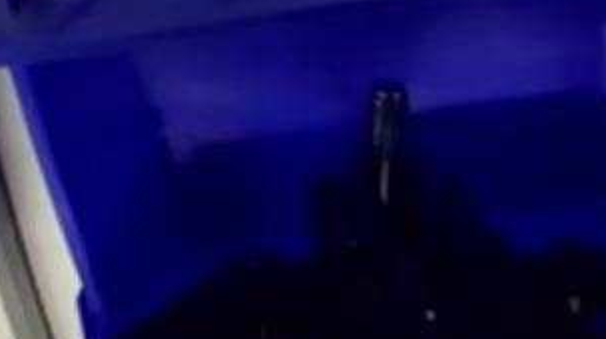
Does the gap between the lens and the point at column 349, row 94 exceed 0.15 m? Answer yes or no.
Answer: Yes.
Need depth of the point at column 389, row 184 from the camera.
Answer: 0.170 m.
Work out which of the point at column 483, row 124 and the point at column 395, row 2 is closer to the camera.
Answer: The point at column 395, row 2.
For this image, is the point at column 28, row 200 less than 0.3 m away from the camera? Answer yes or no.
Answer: Yes.
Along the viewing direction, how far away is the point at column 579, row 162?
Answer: 0.213 m.
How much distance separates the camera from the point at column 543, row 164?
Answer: 0.213 m.
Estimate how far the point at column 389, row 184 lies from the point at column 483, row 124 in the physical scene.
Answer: 0.051 m.
